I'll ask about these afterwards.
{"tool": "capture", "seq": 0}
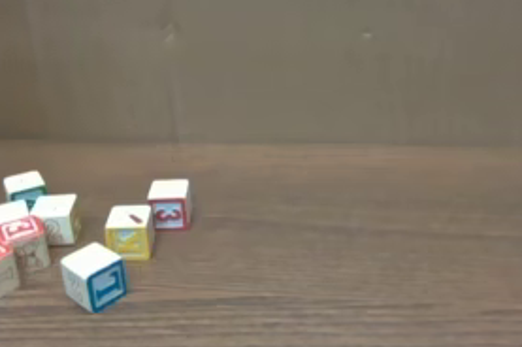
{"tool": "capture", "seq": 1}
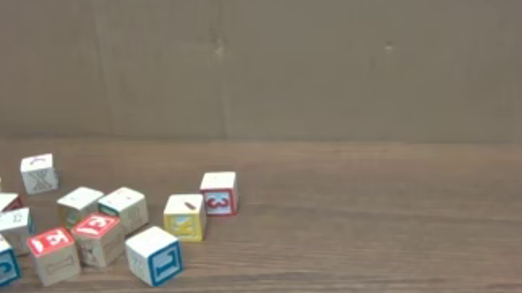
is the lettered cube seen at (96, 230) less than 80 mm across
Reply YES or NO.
YES
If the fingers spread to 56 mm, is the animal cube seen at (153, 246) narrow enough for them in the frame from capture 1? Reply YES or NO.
YES
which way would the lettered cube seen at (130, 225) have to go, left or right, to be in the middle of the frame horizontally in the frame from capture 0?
right
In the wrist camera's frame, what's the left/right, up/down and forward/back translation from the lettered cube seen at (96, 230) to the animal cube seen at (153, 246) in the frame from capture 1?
right: 53 mm, down: 8 mm, back: 28 mm
